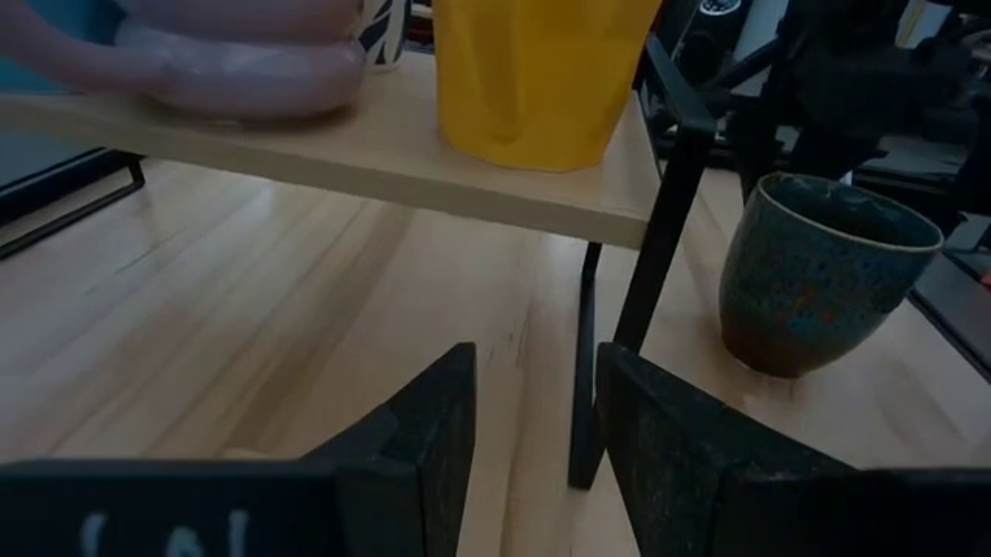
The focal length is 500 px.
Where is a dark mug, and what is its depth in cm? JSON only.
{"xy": [833, 248], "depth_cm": 26.0}
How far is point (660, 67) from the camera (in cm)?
21.0
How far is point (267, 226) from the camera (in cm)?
40.0
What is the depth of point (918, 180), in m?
0.666
